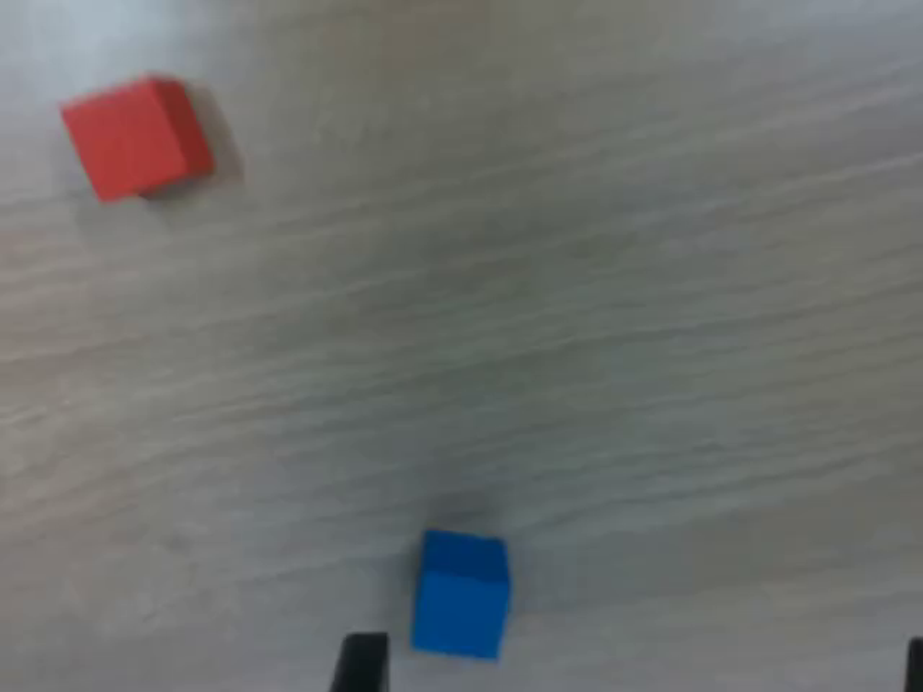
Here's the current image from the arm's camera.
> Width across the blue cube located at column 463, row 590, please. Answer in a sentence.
The width of the blue cube located at column 463, row 590 is 2.6 centimeters.
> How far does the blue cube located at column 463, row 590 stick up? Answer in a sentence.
In this pose, the height of the blue cube located at column 463, row 590 is 2.9 centimeters.
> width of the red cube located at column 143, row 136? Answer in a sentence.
The red cube located at column 143, row 136 is approximately 3.2 centimeters in width.
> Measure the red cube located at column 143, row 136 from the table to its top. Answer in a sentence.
As it sits, the red cube located at column 143, row 136 is 2.6 centimeters tall.
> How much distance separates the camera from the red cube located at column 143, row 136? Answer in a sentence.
The image puts the red cube located at column 143, row 136 at a depth of 22.0 centimeters.
